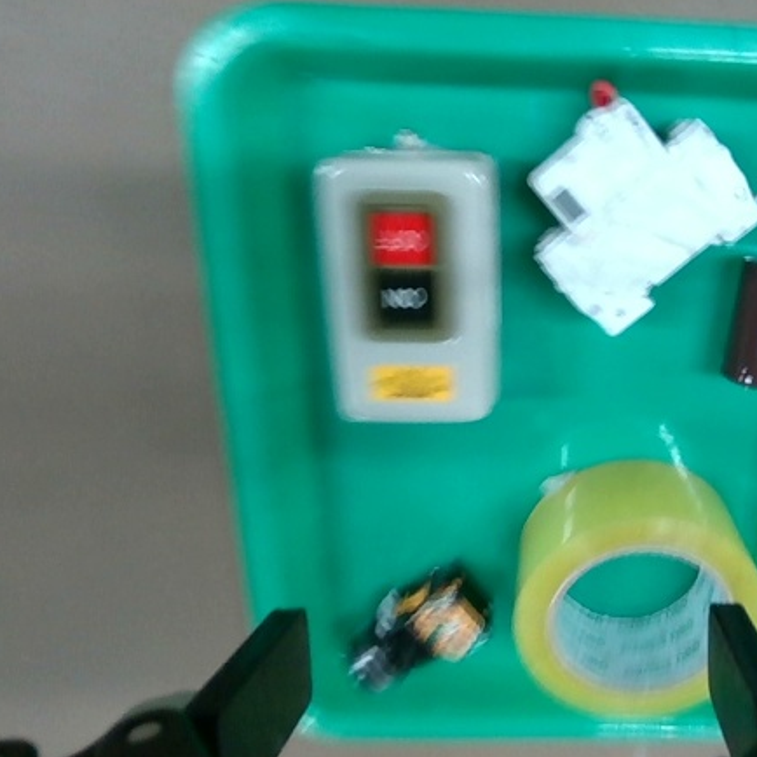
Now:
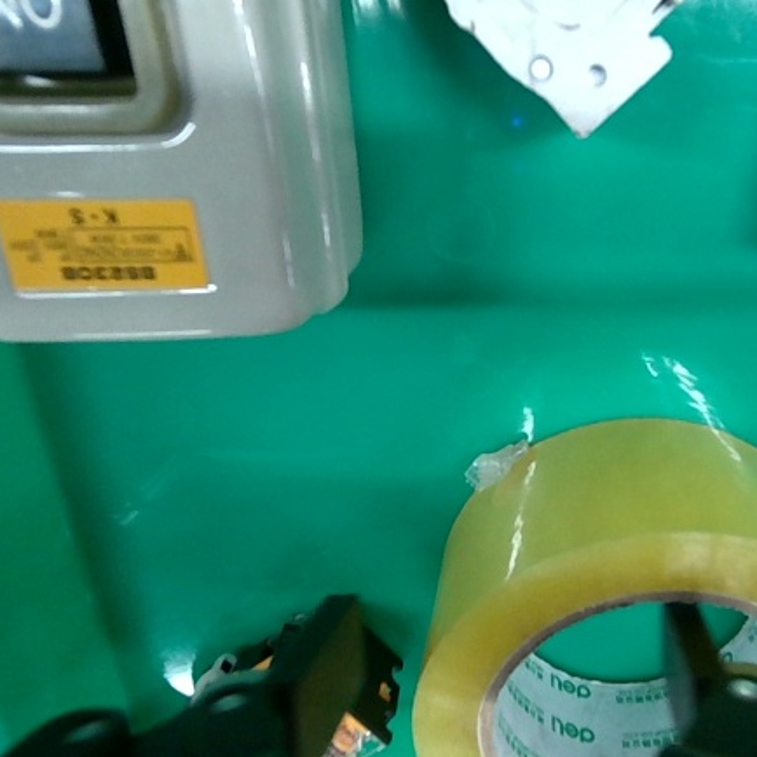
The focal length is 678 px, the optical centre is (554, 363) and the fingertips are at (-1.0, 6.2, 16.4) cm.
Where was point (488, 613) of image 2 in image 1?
[556, 556]
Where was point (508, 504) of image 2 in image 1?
[564, 503]
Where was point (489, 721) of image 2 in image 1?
[553, 615]
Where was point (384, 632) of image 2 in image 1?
[481, 579]
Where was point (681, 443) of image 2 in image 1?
[657, 472]
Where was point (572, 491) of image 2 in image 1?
[599, 495]
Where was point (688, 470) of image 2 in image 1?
[660, 485]
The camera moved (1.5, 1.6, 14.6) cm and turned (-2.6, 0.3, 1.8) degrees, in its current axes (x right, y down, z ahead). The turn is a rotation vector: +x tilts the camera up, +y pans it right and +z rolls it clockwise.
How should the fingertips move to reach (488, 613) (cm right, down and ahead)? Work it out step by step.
In image 1: (556, 556)
Lens distortion: small
Corrected for the turn = (556, 556) rotated by (2.6, -0.3, -1.8) degrees = (558, 523)
Shift in y = 523 - 613 = -90 px
Pixels from centre = 523 - 363 = 160 px
Depth = (focal length × move down - pixels from centre × move ahead) / shift = (678 × 1.6 - 160 × 14.6) / (-90) = (1084.8 - 2336) / (-90) = -1251.2 / (-90) = 13.9 cm
Right of the camera = (x - centre x) × depth / focal length = (488 - 554) × 13.9 / 678 = -1.4 cm
Down from the camera = (y - centre y) × depth / focal length = (613 - 363) × 13.9 / 678 = 5.1 cm
From the fingertips = (right, down, depth) - fingertips = (-1.4, 5.1, 13.9) - (-1.0, 6.2, 16.4) = (-0.4, -1.1, -2.5) cm
Between the fingers? maybe
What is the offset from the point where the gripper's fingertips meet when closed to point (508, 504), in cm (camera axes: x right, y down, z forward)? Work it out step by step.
In image 1: (564, 503)
Lens distortion: small
Corrected for the turn = (564, 503) rotated by (2.6, -0.3, -1.8) degrees = (564, 471)
Shift in x = 564 - 508 = 56 px
Pixels from centre = 564 - 554 = 10 px
Depth = (focal length × move right - pixels from centre × move ahead) / shift = (678 × 1.5 - 10 × 14.6) / 56 = (1017 - 146) / 56 = 871 / 56 = 15.6 cm
Right of the camera = (x - centre x) × depth / focal length = (508 - 554) × 15.6 / 678 = -1.1 cm
Down from the camera = (y - centre y) × depth / focal length = (504 - 363) × 15.6 / 678 = 3.2 cm
From the fingertips = (right, down, depth) - fingertips = (-1.1, 3.2, 15.6) - (-1.0, 6.2, 16.4) = (-0.1, -3.0, -0.8) cm
Between the fingers? no
